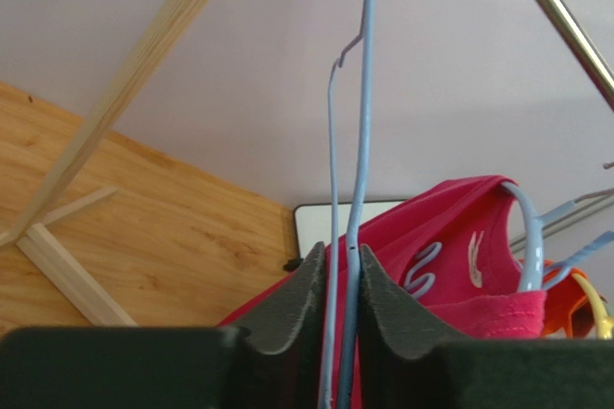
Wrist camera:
L/R offset to the cloth at (x=456, y=215) (cm):
right 9
measured depth of the cloth at (x=456, y=215) (cm):
35
